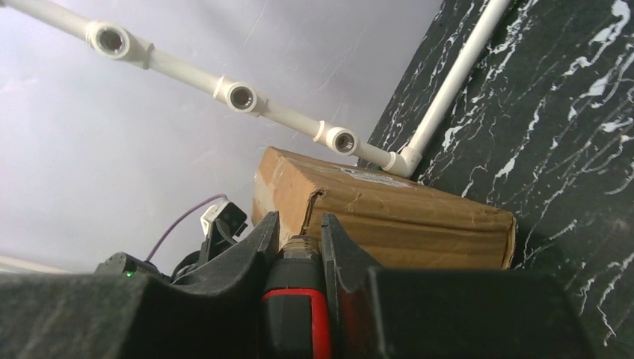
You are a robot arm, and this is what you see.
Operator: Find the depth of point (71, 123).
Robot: 66.1 cm
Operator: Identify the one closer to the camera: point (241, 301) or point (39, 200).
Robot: Point (241, 301)
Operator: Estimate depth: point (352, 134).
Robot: 44.7 cm
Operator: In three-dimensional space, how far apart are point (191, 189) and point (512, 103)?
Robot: 65.5 cm
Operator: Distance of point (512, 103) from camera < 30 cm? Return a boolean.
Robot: False
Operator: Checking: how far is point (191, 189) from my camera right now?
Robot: 75.5 cm
